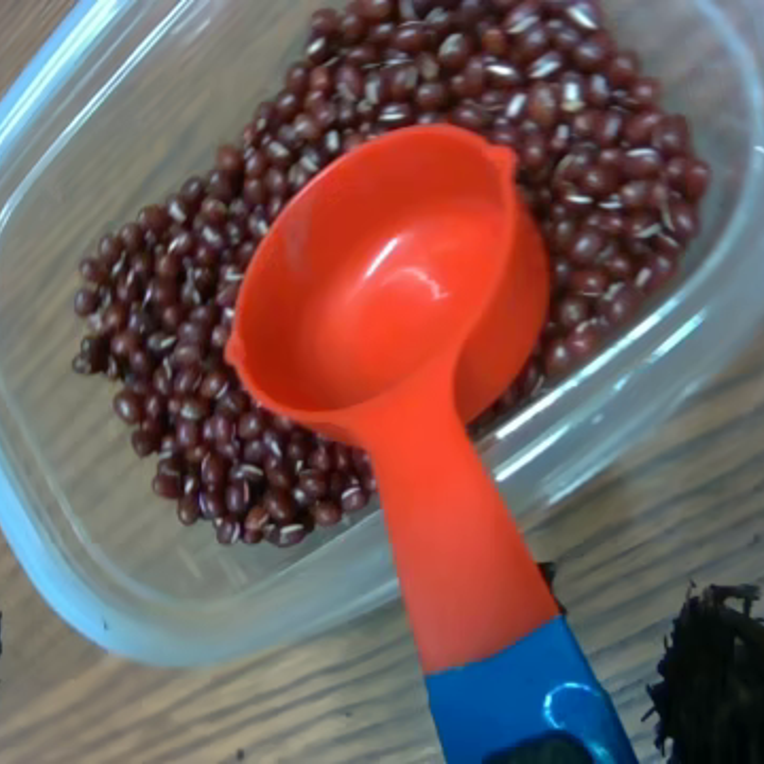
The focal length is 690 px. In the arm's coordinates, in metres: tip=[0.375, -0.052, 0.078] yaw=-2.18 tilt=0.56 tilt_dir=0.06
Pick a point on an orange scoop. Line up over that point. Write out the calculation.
Orange scoop: at (395, 285)
Where the gripper would land: (379, 594)
Offset right in the picture ≈ -0.010 m, ignoring height (the point only appears right of the landing spot because of the viewpoint)
Offset up in the picture ≈ 0.056 m
Picture right, in the arm's axes = (cos(yaw), sin(yaw)) = (cos(-2.18), sin(-2.18)) = (-0.572, -0.820)
Picture up, in the arm's axes = (-sin(yaw), cos(yaw)) = (0.820, -0.572)
Move = offset right * picture right + offset up * picture up = -0.010 * (-0.572, -0.820) + 0.056 * (0.820, -0.572) = (0.052, -0.024) m
Target = tip + move = (0.375, -0.052) + (0.052, -0.024) = (0.427, -0.076) m
Distance to move = sqrt(0.052^2 + (-0.024)^2) = 0.057 m
Lined up already (within 0.02 m)? 0.057 >= 0.02, so no
